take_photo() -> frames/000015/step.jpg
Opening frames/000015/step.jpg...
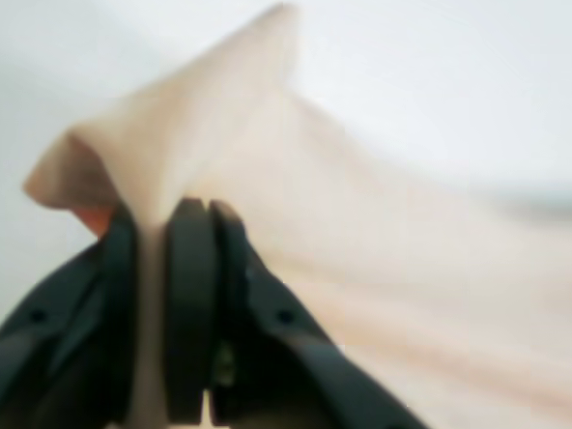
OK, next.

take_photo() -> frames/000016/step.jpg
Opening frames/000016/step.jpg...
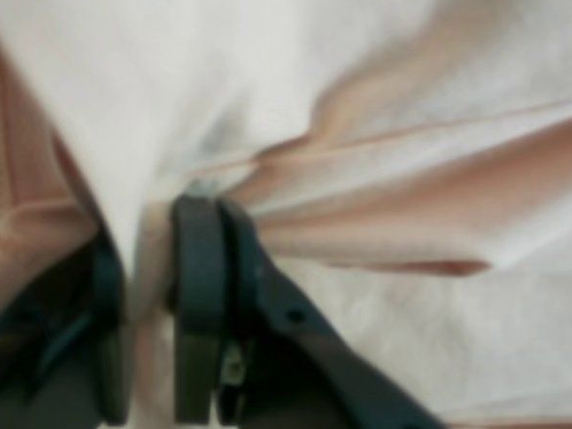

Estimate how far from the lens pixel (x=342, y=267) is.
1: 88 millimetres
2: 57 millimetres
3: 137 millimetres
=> 3: 137 millimetres
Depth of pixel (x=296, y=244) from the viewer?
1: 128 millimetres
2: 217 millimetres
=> 1: 128 millimetres
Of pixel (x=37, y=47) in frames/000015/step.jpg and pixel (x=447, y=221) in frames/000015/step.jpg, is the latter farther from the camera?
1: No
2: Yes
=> 2: Yes
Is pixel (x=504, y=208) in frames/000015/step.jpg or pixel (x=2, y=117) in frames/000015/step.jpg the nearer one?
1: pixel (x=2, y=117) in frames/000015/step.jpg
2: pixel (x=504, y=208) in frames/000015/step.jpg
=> 1: pixel (x=2, y=117) in frames/000015/step.jpg
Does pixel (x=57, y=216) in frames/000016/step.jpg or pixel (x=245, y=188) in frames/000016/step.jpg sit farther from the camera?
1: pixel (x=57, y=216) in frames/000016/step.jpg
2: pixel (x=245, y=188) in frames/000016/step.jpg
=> 2: pixel (x=245, y=188) in frames/000016/step.jpg
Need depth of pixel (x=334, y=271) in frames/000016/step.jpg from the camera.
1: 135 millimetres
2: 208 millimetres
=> 1: 135 millimetres
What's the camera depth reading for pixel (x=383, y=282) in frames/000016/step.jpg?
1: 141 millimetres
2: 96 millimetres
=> 1: 141 millimetres
